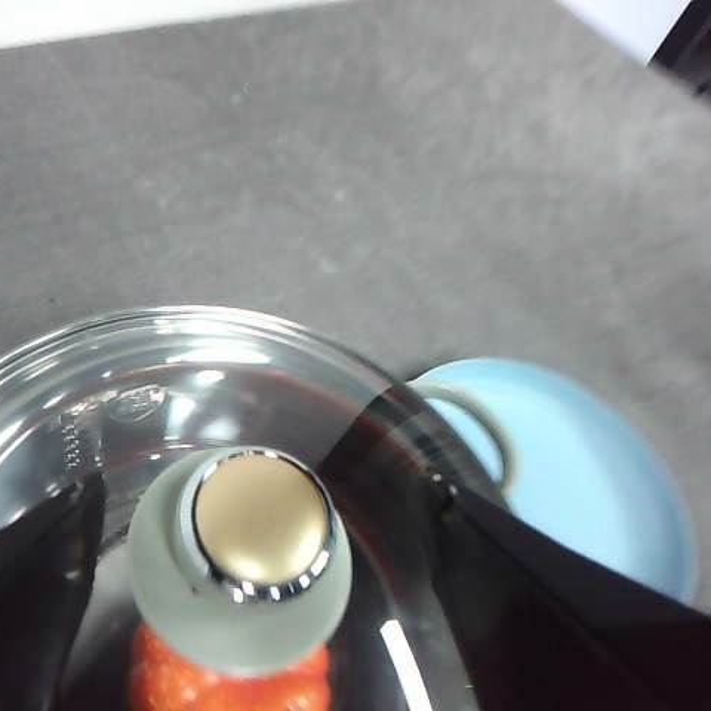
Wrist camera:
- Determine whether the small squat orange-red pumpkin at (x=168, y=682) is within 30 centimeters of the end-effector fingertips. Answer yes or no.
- Yes.
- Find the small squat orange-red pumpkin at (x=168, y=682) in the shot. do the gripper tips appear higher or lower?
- The gripper tips are higher in the shot.
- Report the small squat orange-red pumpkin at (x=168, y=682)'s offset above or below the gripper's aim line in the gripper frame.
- Move 0.108 meters down.
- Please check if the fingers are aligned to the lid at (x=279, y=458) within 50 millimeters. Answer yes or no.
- Yes.
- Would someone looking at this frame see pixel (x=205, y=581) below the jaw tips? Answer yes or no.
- Yes.
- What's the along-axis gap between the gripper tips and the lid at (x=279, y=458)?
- 0.065 meters ahead.
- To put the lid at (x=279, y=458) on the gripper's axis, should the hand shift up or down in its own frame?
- The gripper should go down.
